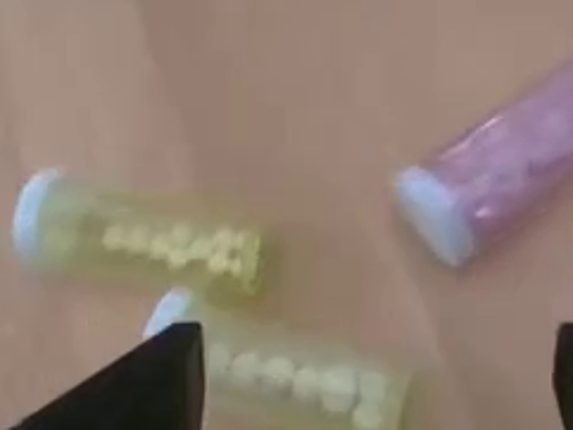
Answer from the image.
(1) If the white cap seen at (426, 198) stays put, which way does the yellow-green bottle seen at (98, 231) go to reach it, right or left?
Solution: right
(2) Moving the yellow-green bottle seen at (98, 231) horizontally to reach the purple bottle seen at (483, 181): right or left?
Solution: right
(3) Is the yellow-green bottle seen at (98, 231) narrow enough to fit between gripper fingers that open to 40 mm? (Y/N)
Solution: Y.
